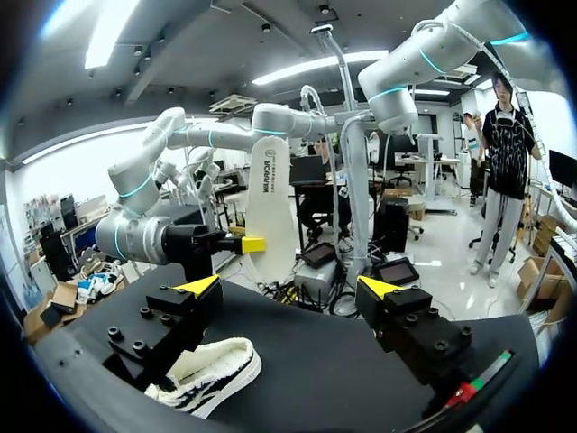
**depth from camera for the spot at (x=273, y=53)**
306.5 cm from the camera.

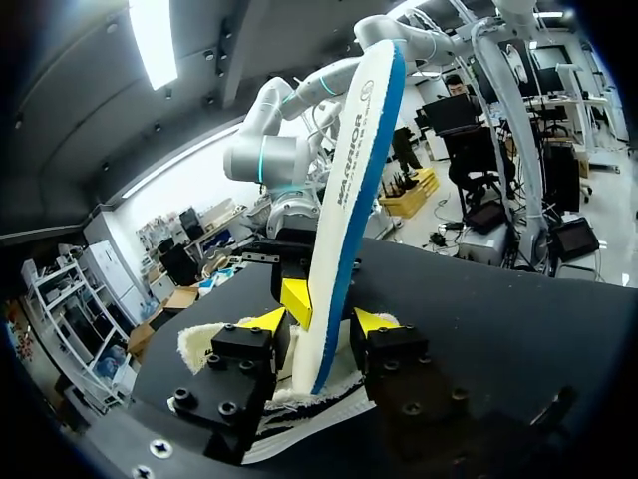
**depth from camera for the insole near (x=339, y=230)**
9.7 cm from the camera.

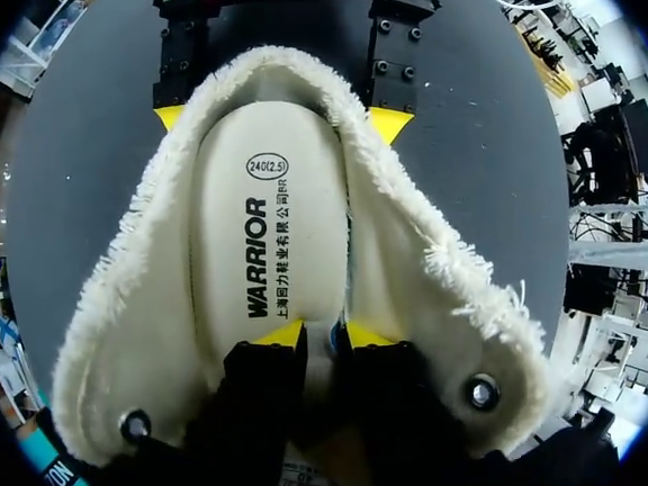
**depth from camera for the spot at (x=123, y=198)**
10.1 cm from the camera.

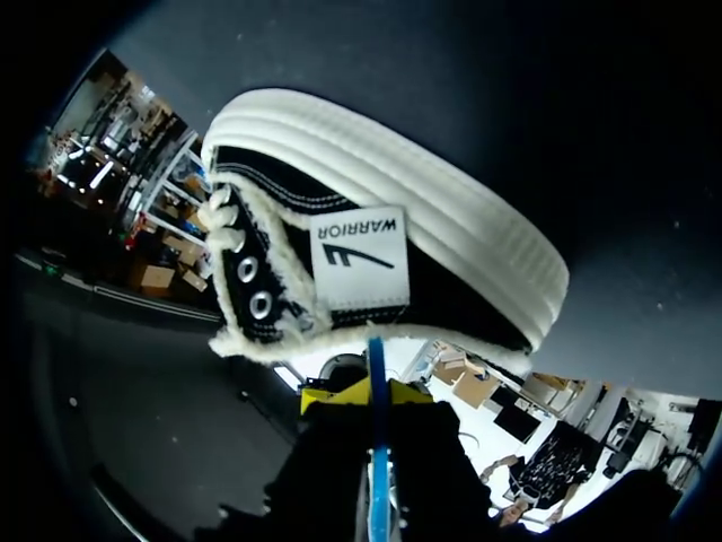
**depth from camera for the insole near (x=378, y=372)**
9.6 cm from the camera.

